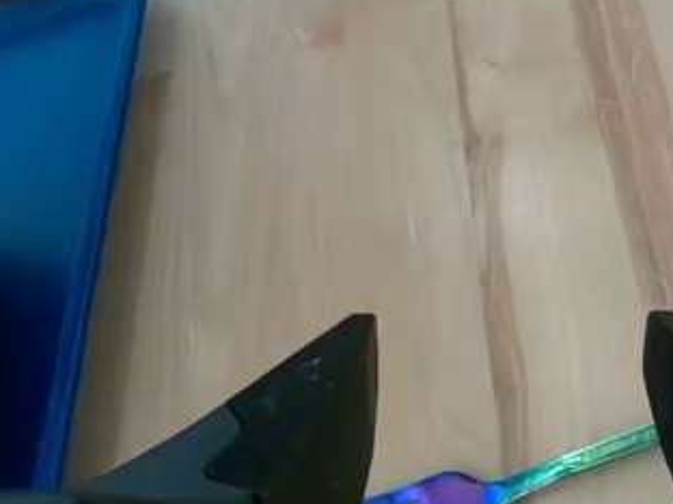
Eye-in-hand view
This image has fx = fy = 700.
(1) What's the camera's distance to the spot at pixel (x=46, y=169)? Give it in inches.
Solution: 14.2 in
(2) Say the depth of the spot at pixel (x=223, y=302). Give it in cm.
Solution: 27.1 cm
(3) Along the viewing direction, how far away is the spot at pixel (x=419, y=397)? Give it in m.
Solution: 0.215 m
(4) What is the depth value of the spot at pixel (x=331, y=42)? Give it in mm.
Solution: 306 mm
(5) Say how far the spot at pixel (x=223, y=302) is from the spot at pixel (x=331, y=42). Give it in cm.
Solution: 12.2 cm
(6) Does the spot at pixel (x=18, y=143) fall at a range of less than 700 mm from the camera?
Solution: Yes
